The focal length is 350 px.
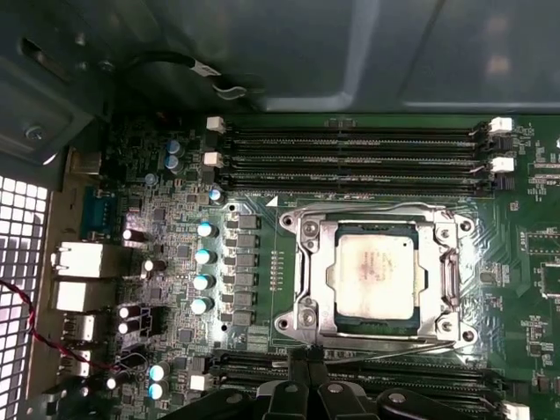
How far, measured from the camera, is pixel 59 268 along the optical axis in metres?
0.171

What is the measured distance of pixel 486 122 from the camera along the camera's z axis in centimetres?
17.7

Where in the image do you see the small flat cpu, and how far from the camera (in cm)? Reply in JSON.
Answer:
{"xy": [377, 277], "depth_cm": 17.7}

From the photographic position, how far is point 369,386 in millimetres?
174

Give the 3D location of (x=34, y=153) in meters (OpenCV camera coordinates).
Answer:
(-0.109, -0.025, 0.153)

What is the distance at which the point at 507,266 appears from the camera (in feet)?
0.585

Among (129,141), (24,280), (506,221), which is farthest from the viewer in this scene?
(129,141)

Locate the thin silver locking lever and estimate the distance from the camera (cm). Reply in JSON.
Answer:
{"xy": [404, 353], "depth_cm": 17.5}

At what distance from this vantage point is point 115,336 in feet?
0.632

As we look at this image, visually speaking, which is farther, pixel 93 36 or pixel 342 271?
pixel 342 271

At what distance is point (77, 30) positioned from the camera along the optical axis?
139mm

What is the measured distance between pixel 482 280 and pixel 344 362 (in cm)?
8.3

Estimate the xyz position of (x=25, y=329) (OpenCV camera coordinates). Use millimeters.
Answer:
(-118, 56, 160)

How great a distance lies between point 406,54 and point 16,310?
0.672ft

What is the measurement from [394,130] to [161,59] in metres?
0.124

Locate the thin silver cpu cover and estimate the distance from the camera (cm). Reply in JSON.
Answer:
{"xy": [444, 279], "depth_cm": 17.5}

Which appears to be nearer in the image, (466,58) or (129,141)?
(466,58)

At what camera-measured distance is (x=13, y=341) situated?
0.504 feet

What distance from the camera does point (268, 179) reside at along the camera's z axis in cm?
19.7

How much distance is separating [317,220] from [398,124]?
0.071m
